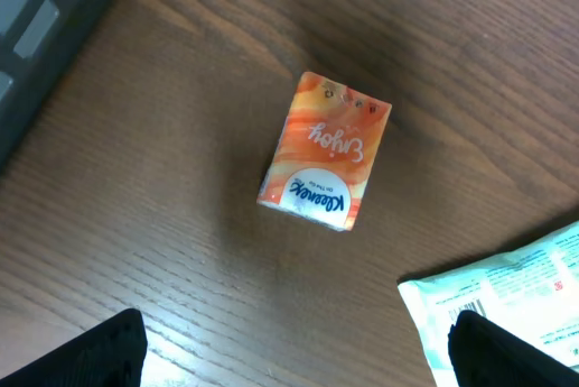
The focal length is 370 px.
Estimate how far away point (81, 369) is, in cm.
7.2
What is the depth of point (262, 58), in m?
0.22
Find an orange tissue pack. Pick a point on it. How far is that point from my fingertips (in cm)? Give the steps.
Where the fingertips would meet: pixel (291, 331), depth ≈ 9.5 cm
Orange tissue pack: pixel (318, 173), depth ≈ 19.1 cm
Forward = object depth - fingertip depth = 19.1 - 9.5 = 9.6 cm
Right of the fingertips ≈ 1.3 cm
Down from the fingertips ≈ -4.9 cm
Straight-line distance = √(forward² + right² + down²) = √(9.6² + 1.3² + (-4.9)²) = 10.9 cm
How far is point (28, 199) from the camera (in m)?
0.20
